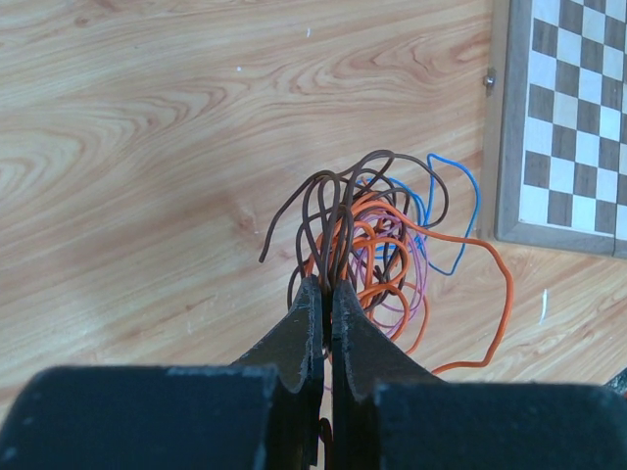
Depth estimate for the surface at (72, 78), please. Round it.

11 inches

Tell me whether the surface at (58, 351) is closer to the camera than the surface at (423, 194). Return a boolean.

true

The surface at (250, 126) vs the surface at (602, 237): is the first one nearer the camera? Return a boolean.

true

